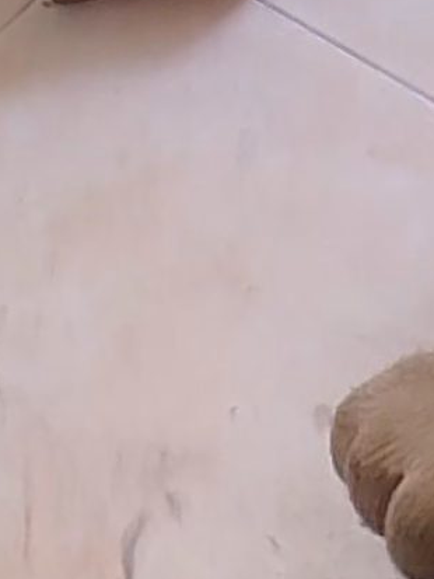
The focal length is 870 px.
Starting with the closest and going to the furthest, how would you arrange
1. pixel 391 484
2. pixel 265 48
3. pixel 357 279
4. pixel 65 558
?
1. pixel 391 484
2. pixel 65 558
3. pixel 357 279
4. pixel 265 48

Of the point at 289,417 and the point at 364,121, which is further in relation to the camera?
the point at 364,121

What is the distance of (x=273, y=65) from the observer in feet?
1.980

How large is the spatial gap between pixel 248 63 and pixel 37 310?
22.5 cm

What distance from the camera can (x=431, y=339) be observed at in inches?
20.82

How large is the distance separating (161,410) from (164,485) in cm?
4.2

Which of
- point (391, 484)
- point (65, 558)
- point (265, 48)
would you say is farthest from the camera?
point (265, 48)

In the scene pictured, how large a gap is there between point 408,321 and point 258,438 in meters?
0.113

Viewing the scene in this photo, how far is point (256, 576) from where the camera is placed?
0.487 meters

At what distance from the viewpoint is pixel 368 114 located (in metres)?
0.594

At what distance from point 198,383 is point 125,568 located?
10.6 cm

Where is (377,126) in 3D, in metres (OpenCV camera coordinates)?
(0.110, -0.111, 0.589)

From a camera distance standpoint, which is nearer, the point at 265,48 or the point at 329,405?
the point at 329,405

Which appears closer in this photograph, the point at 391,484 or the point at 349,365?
the point at 391,484

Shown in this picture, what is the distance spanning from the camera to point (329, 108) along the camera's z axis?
1.947ft

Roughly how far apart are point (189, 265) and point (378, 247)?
11.9cm

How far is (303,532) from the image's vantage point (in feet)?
1.634

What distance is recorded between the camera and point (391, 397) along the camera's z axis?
0.363 metres

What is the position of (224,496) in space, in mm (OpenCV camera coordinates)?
(4, 113, 502)

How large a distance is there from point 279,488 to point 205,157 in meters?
0.209

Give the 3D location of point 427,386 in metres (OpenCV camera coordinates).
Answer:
(0.085, 0.038, 0.362)

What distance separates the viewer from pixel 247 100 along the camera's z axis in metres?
0.587

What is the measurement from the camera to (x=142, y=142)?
0.565m
